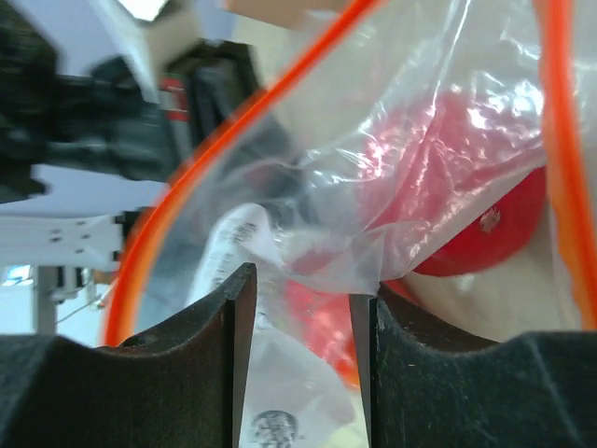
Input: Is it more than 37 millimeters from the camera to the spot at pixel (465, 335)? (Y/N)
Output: Y
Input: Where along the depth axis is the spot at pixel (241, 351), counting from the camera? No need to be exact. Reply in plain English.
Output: The estimated depth of the spot at pixel (241, 351) from the camera is 107 millimeters.
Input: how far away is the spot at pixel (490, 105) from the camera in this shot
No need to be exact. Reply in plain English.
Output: The distance between the lens and the spot at pixel (490, 105) is 171 millimeters.
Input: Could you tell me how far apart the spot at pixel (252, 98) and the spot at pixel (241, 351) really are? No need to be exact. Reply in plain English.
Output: A straight line from the spot at pixel (252, 98) to the spot at pixel (241, 351) would be 133 millimeters long.
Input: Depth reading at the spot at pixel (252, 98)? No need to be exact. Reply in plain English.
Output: The photo places the spot at pixel (252, 98) at a depth of 190 millimeters.
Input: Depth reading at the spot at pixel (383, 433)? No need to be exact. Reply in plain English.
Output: Seen from the camera, the spot at pixel (383, 433) lies at a depth of 84 millimeters.
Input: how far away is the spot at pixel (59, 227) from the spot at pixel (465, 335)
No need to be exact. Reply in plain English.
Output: The distance of the spot at pixel (465, 335) from the spot at pixel (59, 227) is about 481 millimeters.
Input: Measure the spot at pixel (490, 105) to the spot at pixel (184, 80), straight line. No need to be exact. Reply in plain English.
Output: The distance separating the spot at pixel (490, 105) and the spot at pixel (184, 80) is roughly 143 millimeters.
